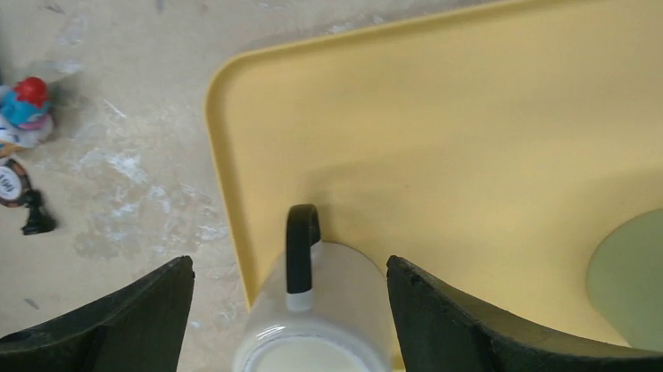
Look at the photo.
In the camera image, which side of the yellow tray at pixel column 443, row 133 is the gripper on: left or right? left
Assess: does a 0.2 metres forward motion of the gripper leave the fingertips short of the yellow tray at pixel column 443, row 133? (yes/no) no
